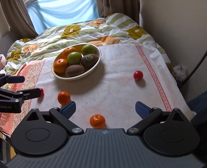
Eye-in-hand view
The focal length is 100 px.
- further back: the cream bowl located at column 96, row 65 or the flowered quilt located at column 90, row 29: flowered quilt
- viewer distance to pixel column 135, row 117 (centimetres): 22.6
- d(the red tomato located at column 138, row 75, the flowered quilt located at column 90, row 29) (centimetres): 76.6
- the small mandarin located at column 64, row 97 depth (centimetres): 25.0
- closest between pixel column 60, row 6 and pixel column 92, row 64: pixel column 92, row 64
